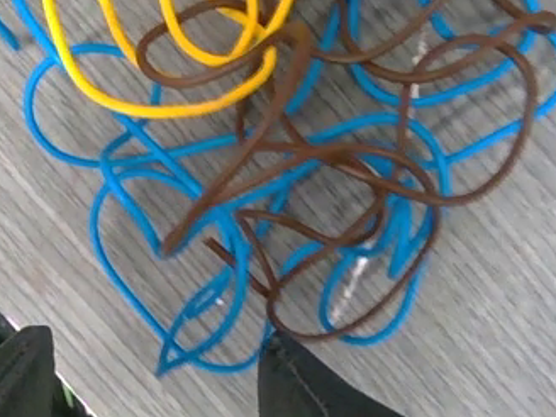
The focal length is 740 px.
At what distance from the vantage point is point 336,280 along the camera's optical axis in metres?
0.172

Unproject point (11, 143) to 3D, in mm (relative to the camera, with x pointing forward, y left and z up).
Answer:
(170, 64, 16)

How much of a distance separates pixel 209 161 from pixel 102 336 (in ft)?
0.172

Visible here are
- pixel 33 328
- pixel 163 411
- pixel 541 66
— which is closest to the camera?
pixel 33 328

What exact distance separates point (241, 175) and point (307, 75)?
2.6cm

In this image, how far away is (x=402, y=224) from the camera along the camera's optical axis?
0.168 meters

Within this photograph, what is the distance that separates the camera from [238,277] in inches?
6.76

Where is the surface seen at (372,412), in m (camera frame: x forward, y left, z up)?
(0.099, -0.012, -0.027)

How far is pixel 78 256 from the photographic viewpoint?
17.5 centimetres

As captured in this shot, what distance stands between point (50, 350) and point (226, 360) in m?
0.054

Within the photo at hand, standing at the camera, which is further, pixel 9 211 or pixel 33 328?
pixel 9 211

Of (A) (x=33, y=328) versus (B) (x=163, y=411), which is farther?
(B) (x=163, y=411)

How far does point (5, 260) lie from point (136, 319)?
0.036 meters

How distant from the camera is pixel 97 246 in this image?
0.570 feet

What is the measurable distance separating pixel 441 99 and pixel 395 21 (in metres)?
0.019

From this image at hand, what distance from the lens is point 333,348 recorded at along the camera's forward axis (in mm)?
176

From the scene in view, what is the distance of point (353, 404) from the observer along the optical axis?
4.01 inches

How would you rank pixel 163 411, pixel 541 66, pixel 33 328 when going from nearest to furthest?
1. pixel 33 328
2. pixel 541 66
3. pixel 163 411

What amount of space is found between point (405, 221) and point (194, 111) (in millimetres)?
53

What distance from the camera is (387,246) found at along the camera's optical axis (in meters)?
0.170

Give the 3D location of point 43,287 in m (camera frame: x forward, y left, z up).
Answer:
(0.177, 0.059, -0.020)

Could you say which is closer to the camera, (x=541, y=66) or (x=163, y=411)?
(x=541, y=66)

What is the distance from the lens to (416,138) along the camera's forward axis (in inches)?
6.47
